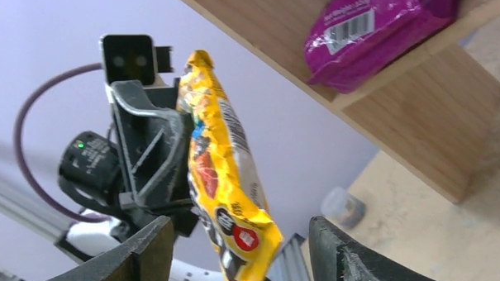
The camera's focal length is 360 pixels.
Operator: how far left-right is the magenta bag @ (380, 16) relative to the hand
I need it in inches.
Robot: 4.2 inches to the right
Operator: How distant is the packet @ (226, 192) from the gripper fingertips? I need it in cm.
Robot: 1.6 centimeters
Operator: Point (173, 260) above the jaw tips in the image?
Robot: no
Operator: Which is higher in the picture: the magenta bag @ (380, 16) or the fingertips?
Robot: the magenta bag @ (380, 16)
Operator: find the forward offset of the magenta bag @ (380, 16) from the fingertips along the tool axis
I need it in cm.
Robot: 19.2 centimeters
